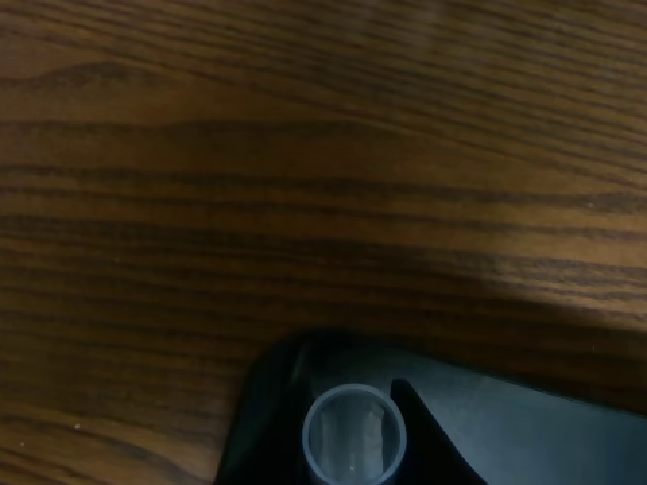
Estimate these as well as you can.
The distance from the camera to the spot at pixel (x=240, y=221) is 6 in.
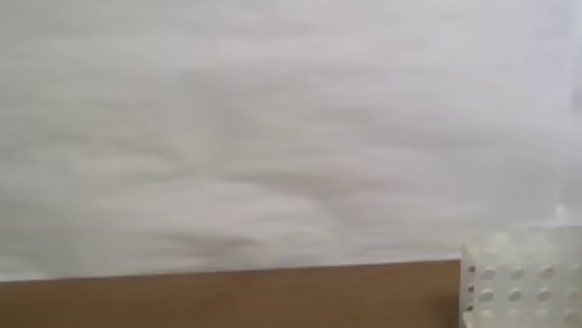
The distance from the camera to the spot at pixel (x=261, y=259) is 27 in.
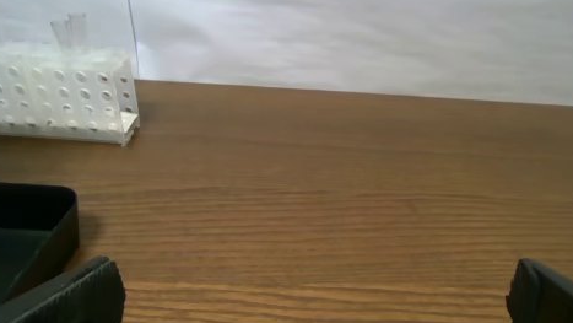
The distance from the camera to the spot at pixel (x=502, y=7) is 22 in.
